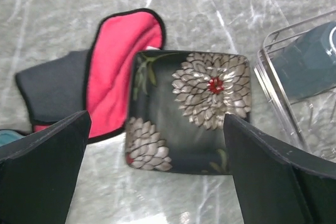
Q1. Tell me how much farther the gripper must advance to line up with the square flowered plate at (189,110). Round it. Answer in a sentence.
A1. In the gripper's forward direction, the gap from the tips to the square flowered plate at (189,110) measures 6 inches.

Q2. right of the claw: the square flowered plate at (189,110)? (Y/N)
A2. Y

